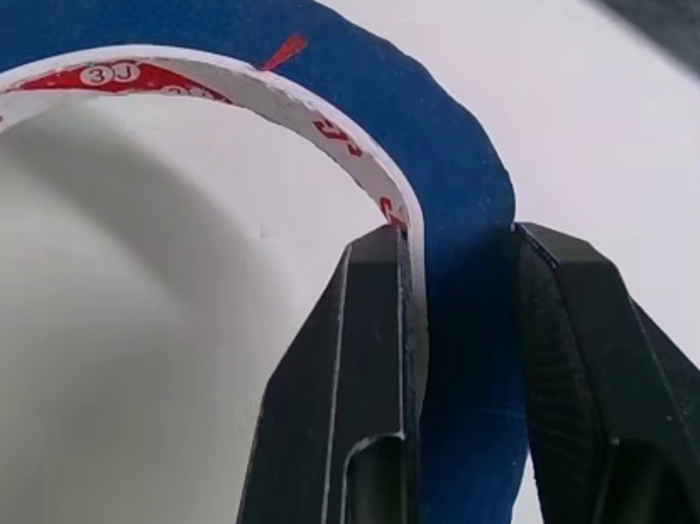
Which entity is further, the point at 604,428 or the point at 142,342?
the point at 142,342

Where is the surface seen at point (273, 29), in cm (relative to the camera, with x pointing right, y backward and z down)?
(-1.2, -10.5, -3.7)

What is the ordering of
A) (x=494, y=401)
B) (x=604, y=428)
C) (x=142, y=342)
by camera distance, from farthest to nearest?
(x=142, y=342), (x=494, y=401), (x=604, y=428)

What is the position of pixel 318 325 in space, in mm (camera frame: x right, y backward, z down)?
(-3, -72, 7)

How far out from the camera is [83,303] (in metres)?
0.134

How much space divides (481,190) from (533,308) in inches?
1.01

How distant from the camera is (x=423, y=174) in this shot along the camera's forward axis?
0.332 ft

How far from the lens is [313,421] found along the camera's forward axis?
0.204 ft

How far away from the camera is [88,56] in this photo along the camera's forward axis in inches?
4.01

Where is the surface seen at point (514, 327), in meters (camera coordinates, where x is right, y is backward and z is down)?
(0.023, -0.095, 0.009)

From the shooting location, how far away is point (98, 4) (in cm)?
10.2

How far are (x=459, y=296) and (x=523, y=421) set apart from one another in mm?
19

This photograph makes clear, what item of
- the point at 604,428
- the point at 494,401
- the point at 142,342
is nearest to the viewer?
the point at 604,428

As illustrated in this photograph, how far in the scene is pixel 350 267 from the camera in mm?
83

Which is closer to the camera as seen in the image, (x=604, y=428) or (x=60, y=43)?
(x=604, y=428)

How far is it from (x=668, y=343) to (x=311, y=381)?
36 mm

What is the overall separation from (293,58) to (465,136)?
0.030m

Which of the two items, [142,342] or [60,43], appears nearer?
[60,43]

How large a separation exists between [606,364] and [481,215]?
4.0 centimetres

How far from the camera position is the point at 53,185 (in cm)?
14.1

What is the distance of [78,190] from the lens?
14.4cm

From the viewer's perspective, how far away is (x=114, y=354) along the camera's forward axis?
0.431 feet

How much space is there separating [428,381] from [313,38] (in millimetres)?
56
